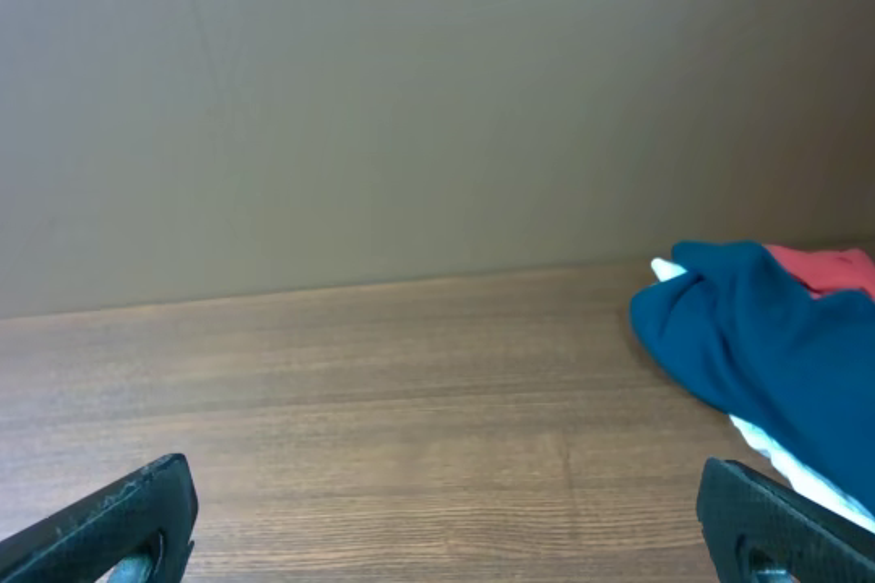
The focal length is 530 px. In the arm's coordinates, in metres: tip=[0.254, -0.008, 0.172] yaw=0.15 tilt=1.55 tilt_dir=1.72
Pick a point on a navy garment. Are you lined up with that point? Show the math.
Navy garment: at (802, 357)
Going straight down, the gripper lands: below the image
Gap right in the image ≈ 0.220 m
Gap up in the image ≈ 0.232 m
Image right, in the arm's axes = (cos(yaw), sin(yaw)) = (cos(0.15), sin(0.15)) = (0.989, 0.149)
Image up, in the arm's axes = (-sin(yaw), cos(yaw)) = (-0.149, 0.989)
Move = gap right × image right + gap up × image up = 0.220 × (0.989, 0.149) + 0.232 × (-0.149, 0.989) = (0.183, 0.262) m
Target = tip + move = (0.254, -0.008) + (0.183, 0.262) = (0.437, 0.254) m
Length of the move = √(0.183² + 0.262²) = 0.320 m
Lined up (within 0.02 m)? 0.320 ≥ 0.02, so no
